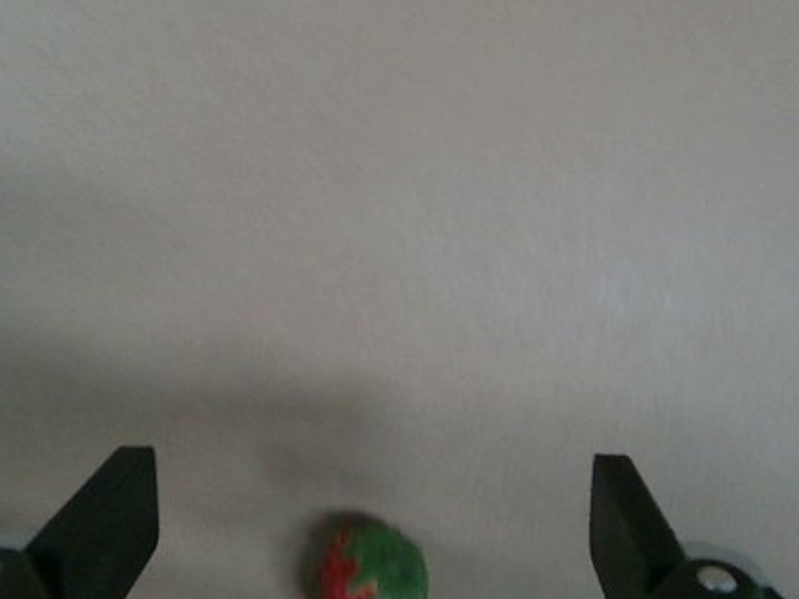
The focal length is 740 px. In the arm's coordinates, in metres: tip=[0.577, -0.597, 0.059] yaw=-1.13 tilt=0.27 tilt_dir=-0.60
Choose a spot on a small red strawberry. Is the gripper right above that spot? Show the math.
Small red strawberry: at (374, 575)
Going straight down, the gripper lands at: (340, 430)
Error right in the image ≈ 0.007 m
Error up in the image ≈ -0.037 m
Image right, in the arm's axes = (cos(yaw), sin(yaw)) = (cos(-1.13), sin(-1.13)) = (0.427, -0.904)
Image up, in the arm's axes = (-sin(yaw), cos(yaw)) = (0.904, 0.427)
Move = error right × image right + error up × image up = 0.007 × (0.427, -0.904) + (-0.037) × (0.904, 0.427) = (-0.030, -0.022) m
New position = tip + move = (0.577, -0.597) + (-0.030, -0.022) = (0.547, -0.619) m
Length of the move = √((-0.030)² + (-0.022)²) = 0.037 m
Lined up (within 0.02 m)? 0.037 ≥ 0.02, so no
